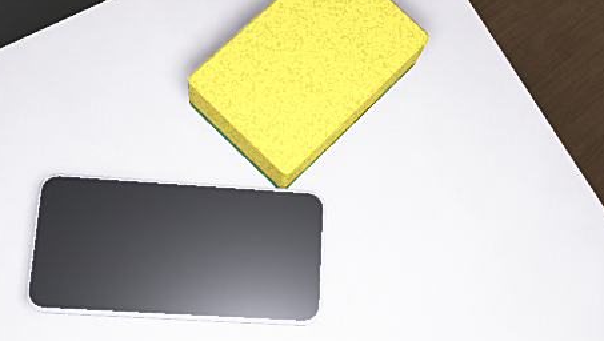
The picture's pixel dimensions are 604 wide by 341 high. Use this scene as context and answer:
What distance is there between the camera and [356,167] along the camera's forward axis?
0.472 metres

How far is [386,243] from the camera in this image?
1.514 feet

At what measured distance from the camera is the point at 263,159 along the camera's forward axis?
1.444 feet

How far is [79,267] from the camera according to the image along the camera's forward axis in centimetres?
43.4

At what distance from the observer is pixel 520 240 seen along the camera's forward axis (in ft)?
1.539

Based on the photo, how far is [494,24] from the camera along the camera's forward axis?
2008mm

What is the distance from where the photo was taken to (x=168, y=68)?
18.81 inches

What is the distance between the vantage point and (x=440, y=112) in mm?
486

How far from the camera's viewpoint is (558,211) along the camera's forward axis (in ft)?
1.561
